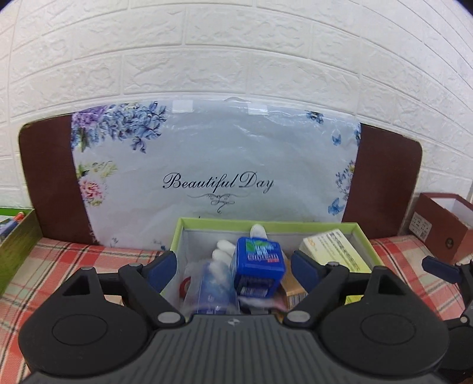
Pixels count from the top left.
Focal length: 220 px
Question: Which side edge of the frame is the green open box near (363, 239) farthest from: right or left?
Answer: left

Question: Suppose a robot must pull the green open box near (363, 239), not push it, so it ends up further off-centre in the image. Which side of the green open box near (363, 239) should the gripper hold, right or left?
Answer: right

